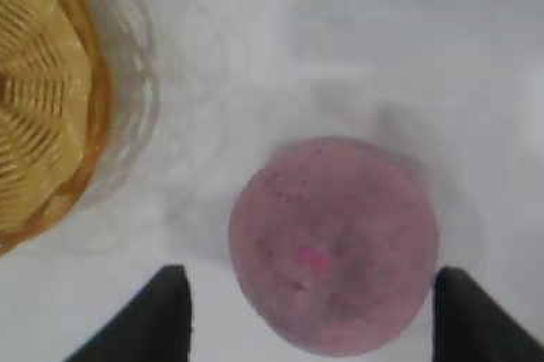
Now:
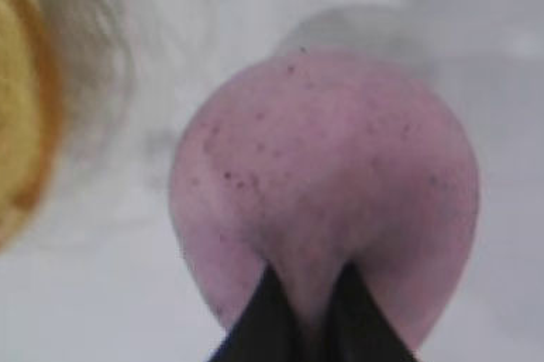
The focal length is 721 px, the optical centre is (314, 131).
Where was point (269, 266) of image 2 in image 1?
moved
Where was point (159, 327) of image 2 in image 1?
hidden
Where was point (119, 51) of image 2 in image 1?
[147, 89]
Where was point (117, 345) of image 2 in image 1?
hidden
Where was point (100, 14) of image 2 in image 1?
[135, 60]
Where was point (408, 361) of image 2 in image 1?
on the gripper
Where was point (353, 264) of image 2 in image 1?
moved
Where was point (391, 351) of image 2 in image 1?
on the gripper
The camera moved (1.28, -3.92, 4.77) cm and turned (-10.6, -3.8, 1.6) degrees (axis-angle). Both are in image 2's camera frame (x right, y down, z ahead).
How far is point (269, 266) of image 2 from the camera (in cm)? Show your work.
Same point in image 1: it moved, so can't triangulate
Depth by eye ~ 11.6 cm
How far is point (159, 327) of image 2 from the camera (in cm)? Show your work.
Same point in image 1: hidden, so can't triangulate
Depth by eye ~ 23.2 cm
